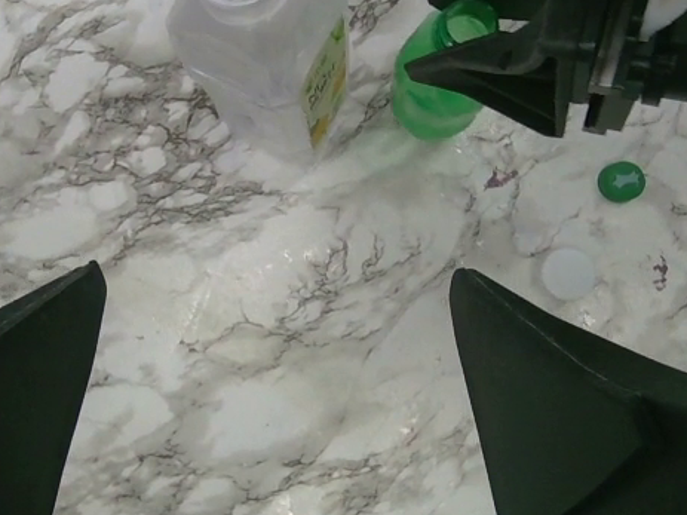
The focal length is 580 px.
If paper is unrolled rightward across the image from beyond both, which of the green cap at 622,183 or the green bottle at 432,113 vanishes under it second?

the green cap

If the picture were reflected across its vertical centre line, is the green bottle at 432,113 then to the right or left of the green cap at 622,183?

right

